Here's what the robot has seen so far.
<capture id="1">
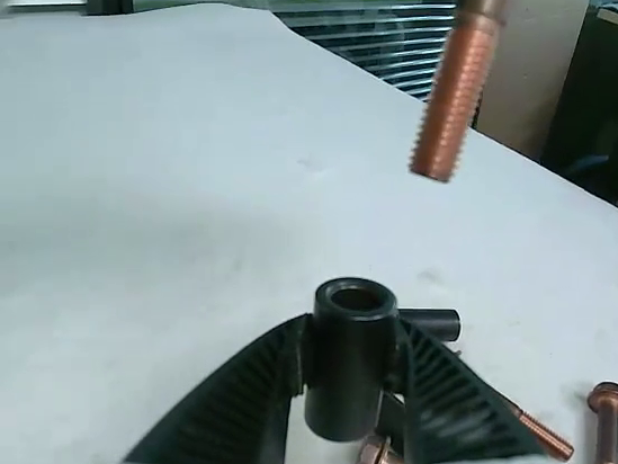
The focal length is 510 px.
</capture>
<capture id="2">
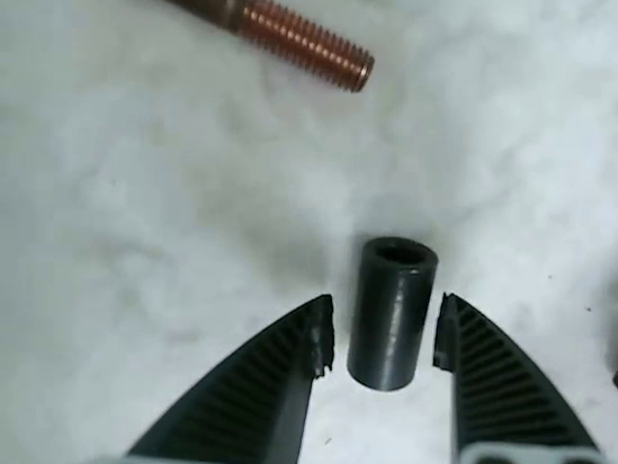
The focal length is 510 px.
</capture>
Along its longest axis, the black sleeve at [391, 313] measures 39 mm.
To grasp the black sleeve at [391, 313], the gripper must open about 17 mm.
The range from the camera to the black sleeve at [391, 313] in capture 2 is 121 mm.
